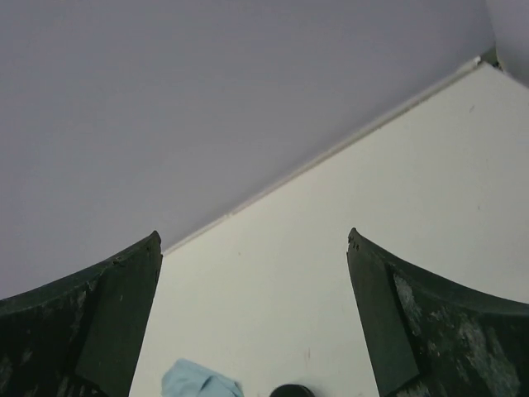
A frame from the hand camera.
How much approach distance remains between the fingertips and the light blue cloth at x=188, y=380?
0.023 m
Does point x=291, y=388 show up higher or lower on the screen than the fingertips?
lower
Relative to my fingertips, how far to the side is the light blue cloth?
left 0.111 m
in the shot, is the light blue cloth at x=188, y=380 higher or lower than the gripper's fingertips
lower
